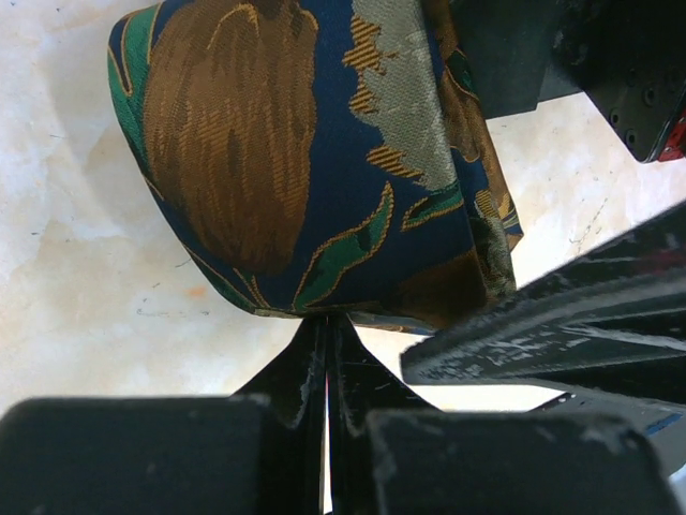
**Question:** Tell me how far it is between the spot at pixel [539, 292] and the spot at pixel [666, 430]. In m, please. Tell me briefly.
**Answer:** The distance from the spot at pixel [539, 292] to the spot at pixel [666, 430] is 0.308 m.

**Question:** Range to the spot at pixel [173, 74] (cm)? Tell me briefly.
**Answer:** The camera sees the spot at pixel [173, 74] at a depth of 9.1 cm.

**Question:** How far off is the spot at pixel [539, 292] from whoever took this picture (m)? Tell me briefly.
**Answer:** In camera coordinates, the spot at pixel [539, 292] has a depth of 0.082 m.

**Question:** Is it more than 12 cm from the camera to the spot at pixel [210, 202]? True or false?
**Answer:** false

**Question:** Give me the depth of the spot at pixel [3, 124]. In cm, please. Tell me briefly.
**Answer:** From the viewpoint of this photo, the spot at pixel [3, 124] is 11.7 cm away.

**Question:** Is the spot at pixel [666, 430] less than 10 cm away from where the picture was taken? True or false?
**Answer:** false

